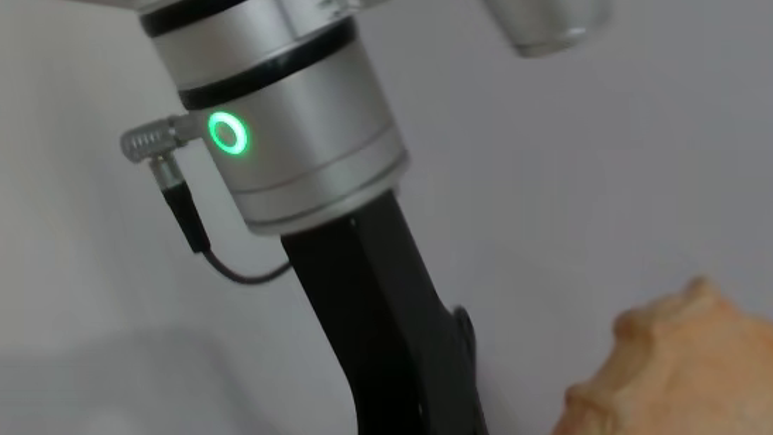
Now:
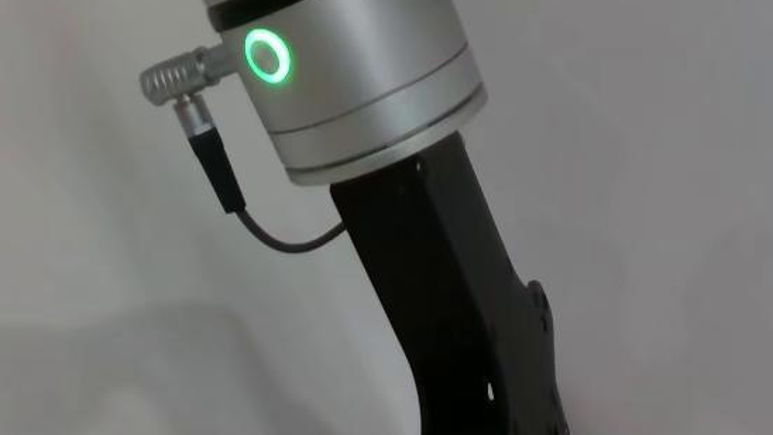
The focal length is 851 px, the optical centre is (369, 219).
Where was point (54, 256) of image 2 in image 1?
[44, 296]
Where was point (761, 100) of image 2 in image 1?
[706, 159]
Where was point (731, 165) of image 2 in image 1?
[680, 218]
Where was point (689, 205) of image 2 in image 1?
[641, 253]
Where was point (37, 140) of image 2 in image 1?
[31, 184]
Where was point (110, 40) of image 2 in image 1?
[103, 84]
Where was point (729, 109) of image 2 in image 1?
[679, 166]
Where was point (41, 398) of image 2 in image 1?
[29, 433]
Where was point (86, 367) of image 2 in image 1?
[71, 403]
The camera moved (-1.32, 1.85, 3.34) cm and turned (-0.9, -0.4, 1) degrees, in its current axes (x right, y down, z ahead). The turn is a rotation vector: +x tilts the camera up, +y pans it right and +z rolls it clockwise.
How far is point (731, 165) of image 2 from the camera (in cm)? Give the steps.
Same point in image 1: (680, 218)
Lens distortion: small
Without the rotation = (680, 218) rotated by (0.9, 0.4, -1) degrees = (687, 199)
Shift in x = 687 - 731 = -44 px
Pixels from centre = 687 - 369 = 318 px
Depth = (focal length * move right - pixels from centre * move ahead) / shift = (851 * (-1.32) - 318 * 3.34) / (-44) = (-1123.32 - 1062.12) / (-44) = -2185.44 / (-44) = 49.7 cm
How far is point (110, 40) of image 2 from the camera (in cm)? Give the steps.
Same point in image 1: (103, 84)
Lens distortion: small
Without the rotation = (103, 84) rotated by (0.9, 0.4, -1) degrees = (106, 75)
Shift in y = 75 - 40 = 35 px
Pixels from centre = 75 - 219 = -144 px
Depth = (focal length * move down - pixels from centre * move ahead) / shift = (851 * 1.85 - (-144) * 3.34) / 35 = (1574.35 - (-480.96)) / 35 = 2055.31 / 35 = 58.7 cm
